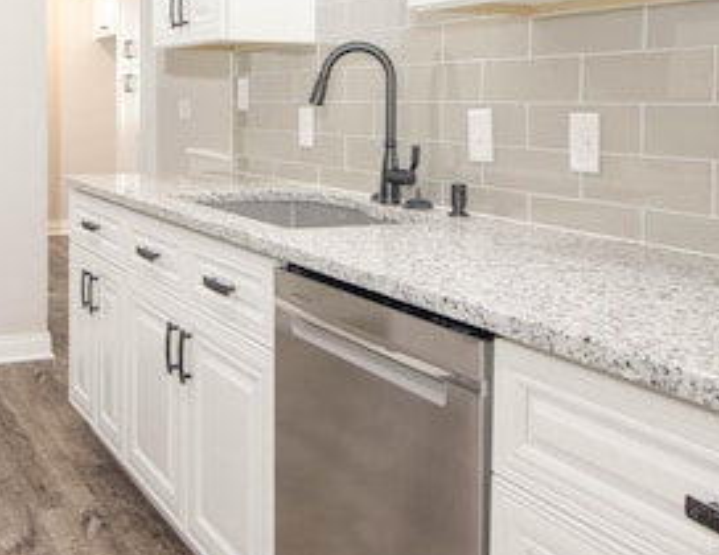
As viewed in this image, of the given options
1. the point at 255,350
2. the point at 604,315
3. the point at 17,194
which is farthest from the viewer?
the point at 17,194

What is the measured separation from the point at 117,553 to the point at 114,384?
532 mm

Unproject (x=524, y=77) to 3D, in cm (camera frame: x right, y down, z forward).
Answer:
(37, -45, 217)

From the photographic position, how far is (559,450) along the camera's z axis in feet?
4.02

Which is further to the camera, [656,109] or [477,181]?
[477,181]

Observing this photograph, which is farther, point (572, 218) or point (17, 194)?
point (17, 194)

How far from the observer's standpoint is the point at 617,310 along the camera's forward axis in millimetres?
1299

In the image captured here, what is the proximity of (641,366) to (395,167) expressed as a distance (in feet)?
4.97

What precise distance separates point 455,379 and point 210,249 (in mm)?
963

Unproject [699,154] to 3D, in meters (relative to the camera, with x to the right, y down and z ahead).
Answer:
(0.61, -0.22, 1.75)

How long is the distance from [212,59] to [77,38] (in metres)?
4.94

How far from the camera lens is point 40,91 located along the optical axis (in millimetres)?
4343

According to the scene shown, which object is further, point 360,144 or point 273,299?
point 360,144

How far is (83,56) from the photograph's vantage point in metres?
8.20

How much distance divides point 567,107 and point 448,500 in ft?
3.19

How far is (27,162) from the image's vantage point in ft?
14.3

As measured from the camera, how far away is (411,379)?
1.47 m

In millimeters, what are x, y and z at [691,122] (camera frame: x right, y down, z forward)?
(598, -283, 1756)

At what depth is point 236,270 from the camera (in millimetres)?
2057

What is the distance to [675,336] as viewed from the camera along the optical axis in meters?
1.15

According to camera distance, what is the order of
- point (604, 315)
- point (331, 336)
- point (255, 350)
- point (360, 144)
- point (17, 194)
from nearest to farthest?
point (604, 315) → point (331, 336) → point (255, 350) → point (360, 144) → point (17, 194)

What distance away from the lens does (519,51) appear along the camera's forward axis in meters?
2.18

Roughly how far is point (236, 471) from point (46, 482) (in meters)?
1.20
